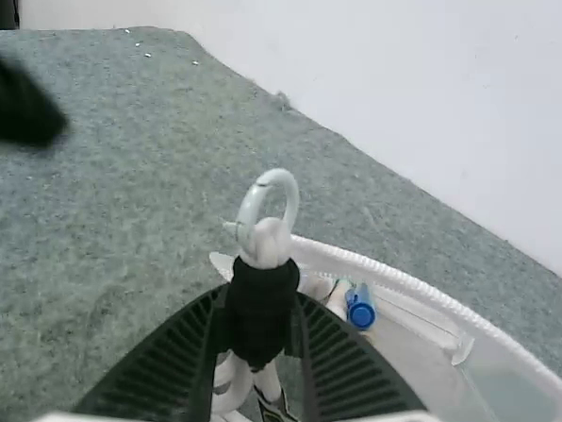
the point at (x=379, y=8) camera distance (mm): 458
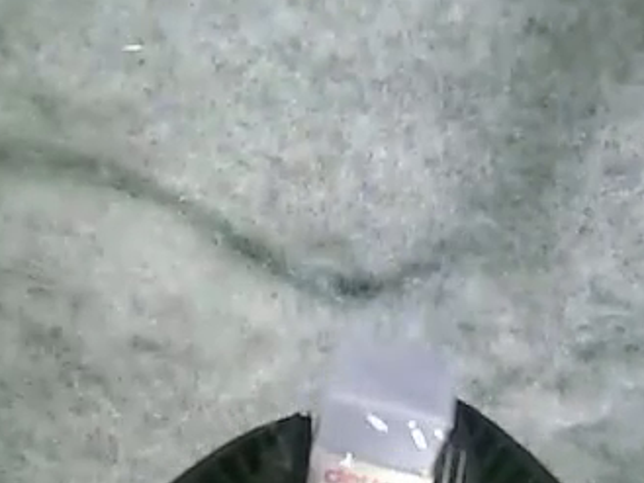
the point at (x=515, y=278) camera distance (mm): 189
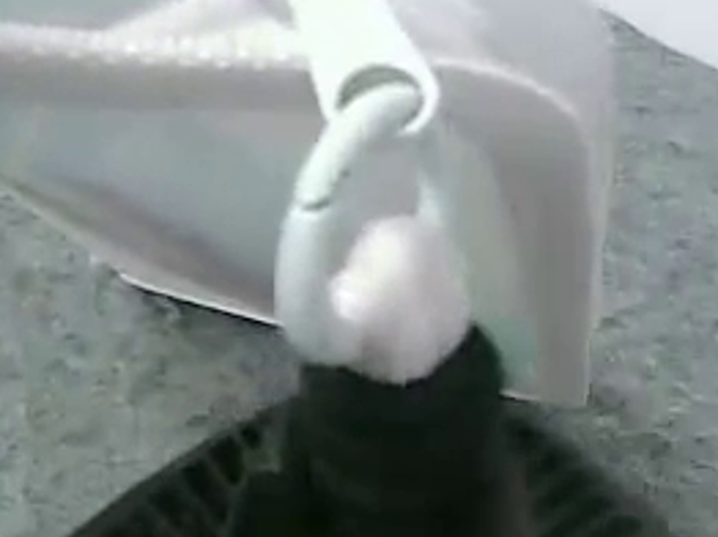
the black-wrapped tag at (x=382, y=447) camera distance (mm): 118
